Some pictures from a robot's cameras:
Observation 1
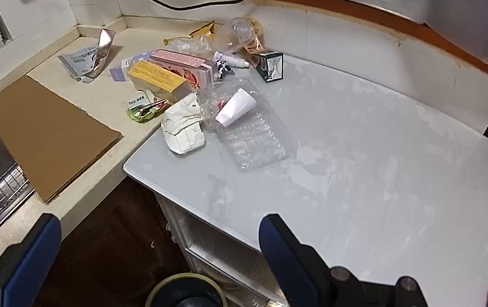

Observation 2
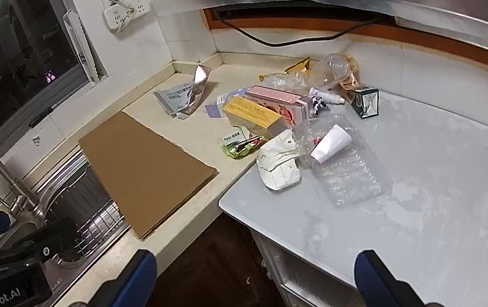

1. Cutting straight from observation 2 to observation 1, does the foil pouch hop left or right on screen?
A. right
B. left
B.
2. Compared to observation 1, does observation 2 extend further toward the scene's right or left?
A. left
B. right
A.
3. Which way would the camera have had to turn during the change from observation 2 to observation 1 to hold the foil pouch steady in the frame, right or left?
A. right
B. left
B.
